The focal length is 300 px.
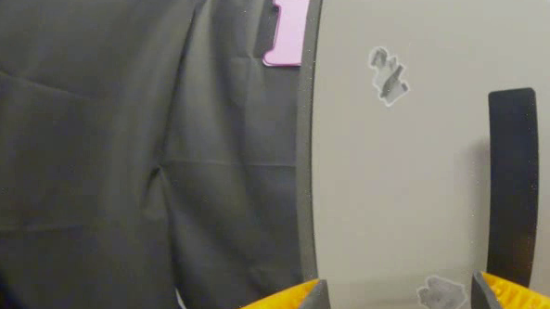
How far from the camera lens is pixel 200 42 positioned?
110.9 centimetres

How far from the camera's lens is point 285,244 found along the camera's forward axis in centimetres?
95.0

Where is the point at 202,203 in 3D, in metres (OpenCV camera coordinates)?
(-0.258, 0.187, 0.996)

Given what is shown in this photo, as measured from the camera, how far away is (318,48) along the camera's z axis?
34.2 cm

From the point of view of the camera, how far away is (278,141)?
1.012 metres

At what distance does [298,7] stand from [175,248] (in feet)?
3.617

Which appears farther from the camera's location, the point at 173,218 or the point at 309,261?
the point at 173,218

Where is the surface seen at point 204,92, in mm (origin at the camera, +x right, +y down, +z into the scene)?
(-274, -245, 1068)

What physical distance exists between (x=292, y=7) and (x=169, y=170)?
0.830 meters

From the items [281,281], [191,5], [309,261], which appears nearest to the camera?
[309,261]

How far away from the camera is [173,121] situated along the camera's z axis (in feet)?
3.453

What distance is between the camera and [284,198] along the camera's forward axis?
38.44 inches

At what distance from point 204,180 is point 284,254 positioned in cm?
37.9

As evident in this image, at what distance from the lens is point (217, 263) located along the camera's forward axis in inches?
37.80

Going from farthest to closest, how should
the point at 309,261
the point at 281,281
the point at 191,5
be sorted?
the point at 191,5
the point at 281,281
the point at 309,261

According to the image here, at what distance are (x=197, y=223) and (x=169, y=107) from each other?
46.5 cm

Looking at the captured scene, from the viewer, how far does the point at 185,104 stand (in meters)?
1.063

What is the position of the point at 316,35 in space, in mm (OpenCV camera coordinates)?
(44, -169, 348)

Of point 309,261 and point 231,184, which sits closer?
point 309,261

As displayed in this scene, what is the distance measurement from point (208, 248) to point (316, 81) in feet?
2.724

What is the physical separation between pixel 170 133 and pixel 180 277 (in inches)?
22.27

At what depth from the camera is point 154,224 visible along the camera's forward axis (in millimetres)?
928

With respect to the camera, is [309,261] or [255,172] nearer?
[309,261]
